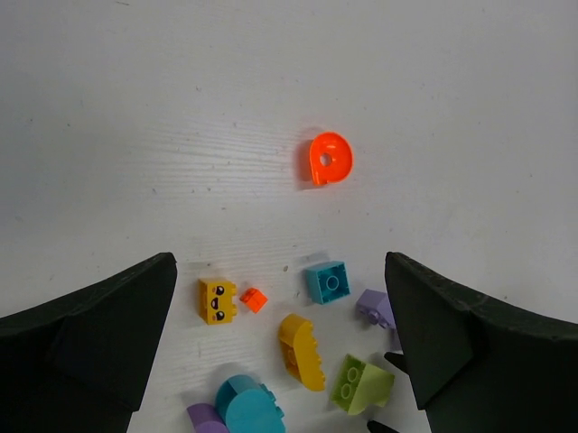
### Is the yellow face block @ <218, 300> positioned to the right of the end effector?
no

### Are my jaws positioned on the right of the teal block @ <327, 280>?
no

